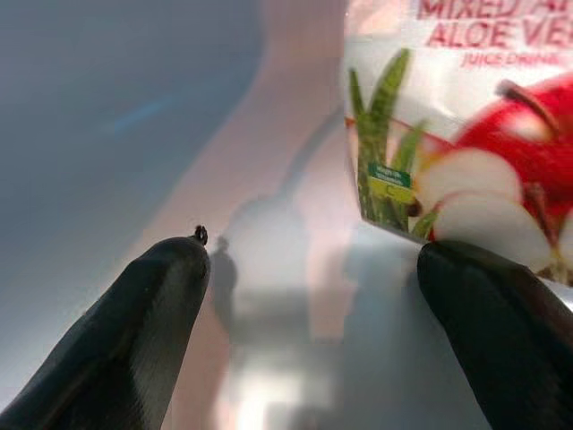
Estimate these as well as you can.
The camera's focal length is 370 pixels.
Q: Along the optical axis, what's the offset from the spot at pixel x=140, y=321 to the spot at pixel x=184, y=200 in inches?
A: 2.9
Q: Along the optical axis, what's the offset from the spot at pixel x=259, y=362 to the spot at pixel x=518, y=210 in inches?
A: -1.1
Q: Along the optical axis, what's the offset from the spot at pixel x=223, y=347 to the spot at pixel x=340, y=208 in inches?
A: 0.8
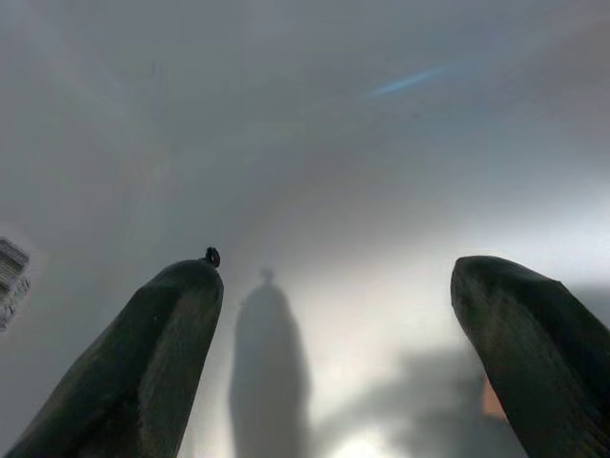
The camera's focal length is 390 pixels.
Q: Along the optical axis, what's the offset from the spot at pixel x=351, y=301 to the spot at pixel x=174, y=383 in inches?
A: -1.9
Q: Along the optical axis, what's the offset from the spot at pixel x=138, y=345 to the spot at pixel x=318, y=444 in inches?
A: 1.4
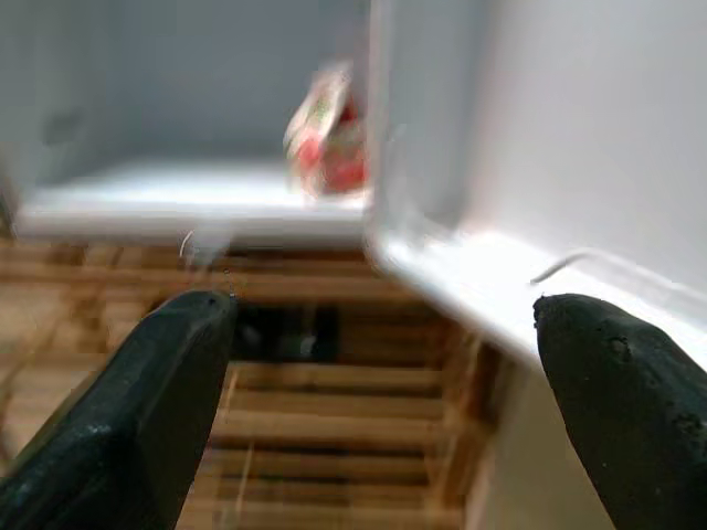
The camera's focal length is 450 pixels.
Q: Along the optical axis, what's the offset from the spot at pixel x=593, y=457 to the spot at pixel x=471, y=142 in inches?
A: 6.2
